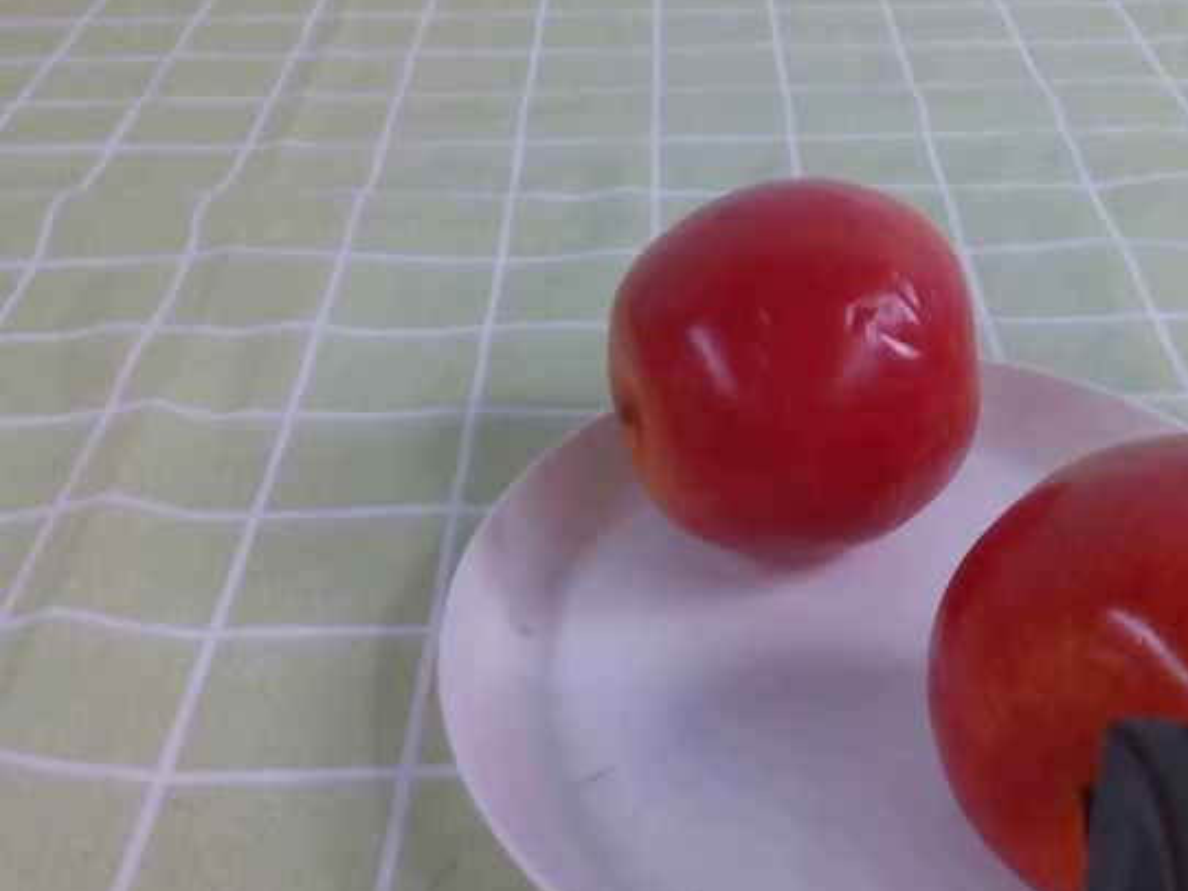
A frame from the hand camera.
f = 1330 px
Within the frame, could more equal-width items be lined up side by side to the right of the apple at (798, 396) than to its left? No.
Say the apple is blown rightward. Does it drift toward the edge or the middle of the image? The edge.
